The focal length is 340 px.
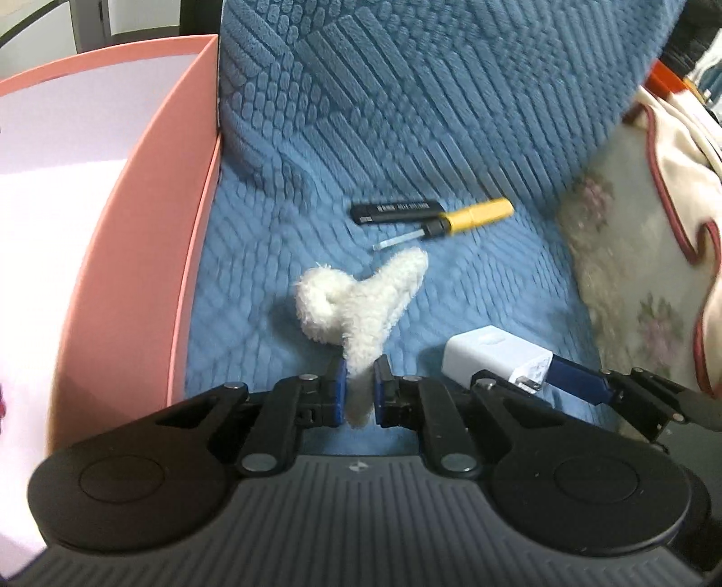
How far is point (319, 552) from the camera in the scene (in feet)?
0.131

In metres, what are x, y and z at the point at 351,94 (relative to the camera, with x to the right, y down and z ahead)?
(-0.007, -0.153, 0.239)

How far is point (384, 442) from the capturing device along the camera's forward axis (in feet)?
0.637

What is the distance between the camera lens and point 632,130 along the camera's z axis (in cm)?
24.6

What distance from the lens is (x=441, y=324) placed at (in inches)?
9.98

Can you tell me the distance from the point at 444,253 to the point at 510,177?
11.6cm

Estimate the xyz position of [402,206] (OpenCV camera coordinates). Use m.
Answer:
(0.037, -0.073, 0.298)

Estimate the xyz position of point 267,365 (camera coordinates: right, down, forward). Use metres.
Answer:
(-0.059, 0.048, 0.207)

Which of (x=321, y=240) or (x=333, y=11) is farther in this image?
(x=321, y=240)

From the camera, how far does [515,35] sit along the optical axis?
193mm

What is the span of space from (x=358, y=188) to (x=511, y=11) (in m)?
0.205

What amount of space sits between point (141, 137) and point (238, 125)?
5.75 inches

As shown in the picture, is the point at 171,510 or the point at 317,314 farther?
the point at 317,314

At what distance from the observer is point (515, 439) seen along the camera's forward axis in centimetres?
6.6

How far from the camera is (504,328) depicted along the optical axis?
267 millimetres

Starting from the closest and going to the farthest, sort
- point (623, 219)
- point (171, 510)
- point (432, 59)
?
1. point (171, 510)
2. point (432, 59)
3. point (623, 219)

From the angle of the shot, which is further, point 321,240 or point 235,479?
point 321,240

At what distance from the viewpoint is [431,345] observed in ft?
0.795

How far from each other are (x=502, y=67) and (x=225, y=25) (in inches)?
8.49

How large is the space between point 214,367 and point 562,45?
36.2cm

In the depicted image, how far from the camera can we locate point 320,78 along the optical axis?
0.742 ft

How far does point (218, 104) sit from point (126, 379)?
0.221 m

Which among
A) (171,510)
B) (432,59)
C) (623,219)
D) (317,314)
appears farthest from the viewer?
(623,219)
